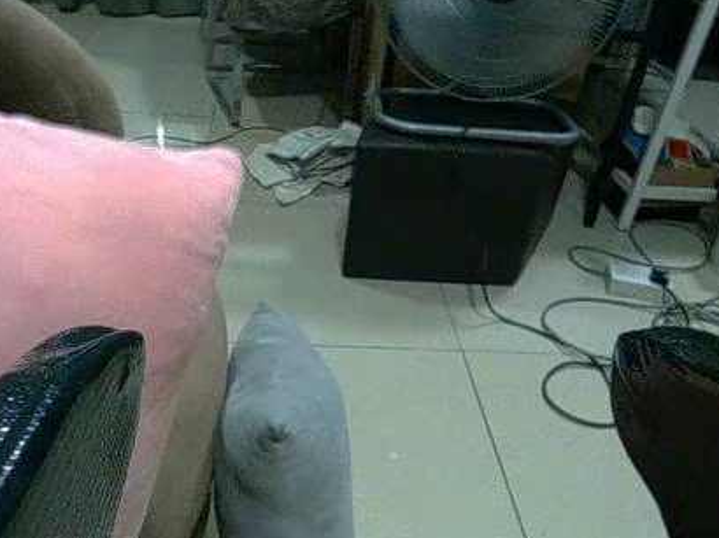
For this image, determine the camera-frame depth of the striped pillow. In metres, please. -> This image doesn't seem to have a striped pillow in it.
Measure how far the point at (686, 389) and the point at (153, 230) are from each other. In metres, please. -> 0.254 m
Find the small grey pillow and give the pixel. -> (281, 528)
